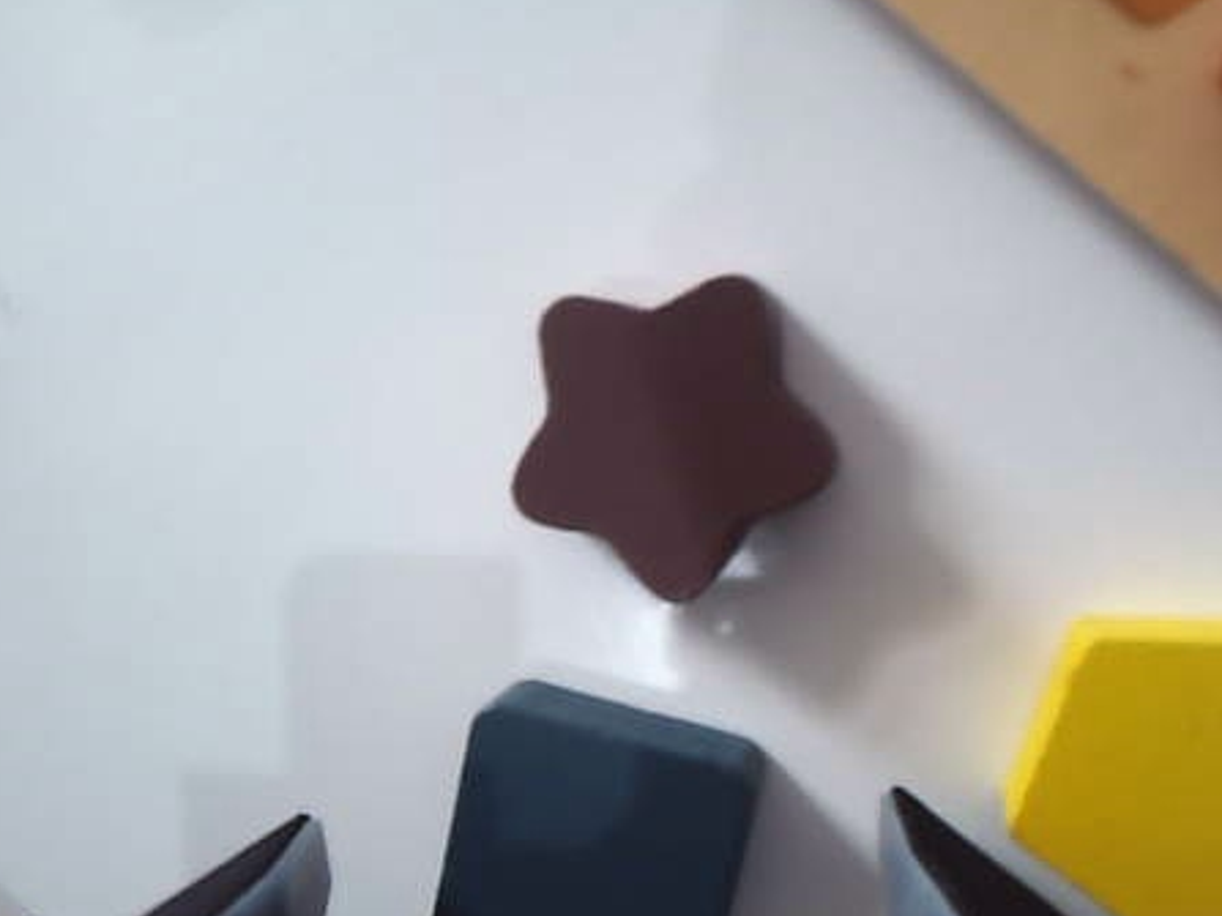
what is distance of the cube to the camera
(A) 14 centimeters (B) 8 centimeters
A
the dark brown star how wide
(A) 2 centimeters (B) 1 centimeter (C) 3 centimeters
C
Looking at this photo, what's the depth of the yellow pentagon?
(A) 7 centimeters (B) 12 centimeters
B
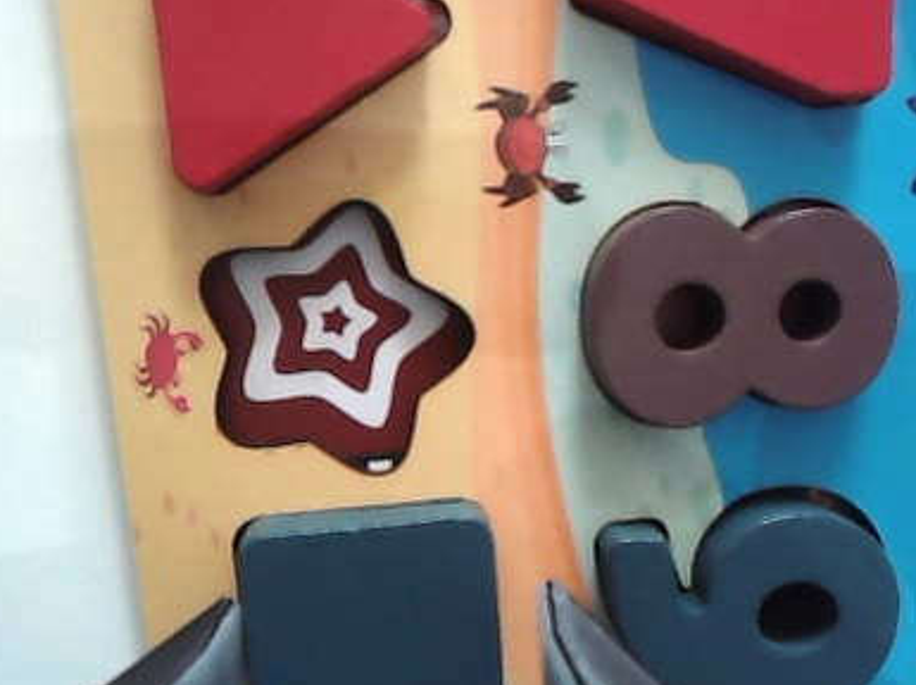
what is distance of the cube to the camera
(A) 79 centimeters (B) 43 centimeters (C) 24 centimeters (D) 13 centimeters
D
the star cut-out how wide
(A) 6 centimeters (B) 3 centimeters
B
Looking at this photo, what's the depth of the star cut-out?
(A) 26 centimeters (B) 14 centimeters
B
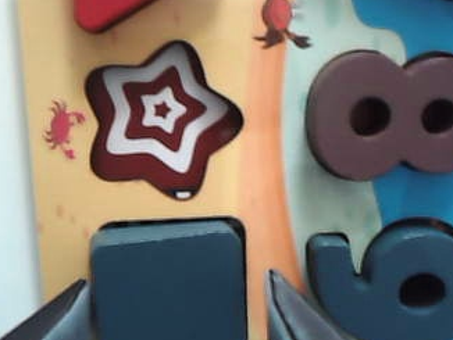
what is distance of the tan puzzle board to the camera
(A) 22 centimeters (B) 14 centimeters
B
Looking at this photo, what's the depth of the star cut-out?
(A) 14 centimeters (B) 7 centimeters
A
